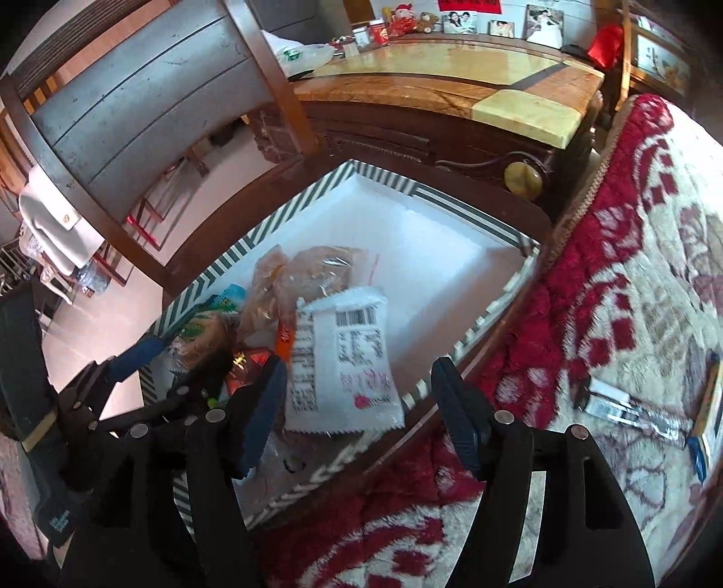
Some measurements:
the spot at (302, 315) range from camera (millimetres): 159
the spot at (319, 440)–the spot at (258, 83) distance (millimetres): 437
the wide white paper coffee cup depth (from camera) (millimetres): No wide white paper coffee cup in this image
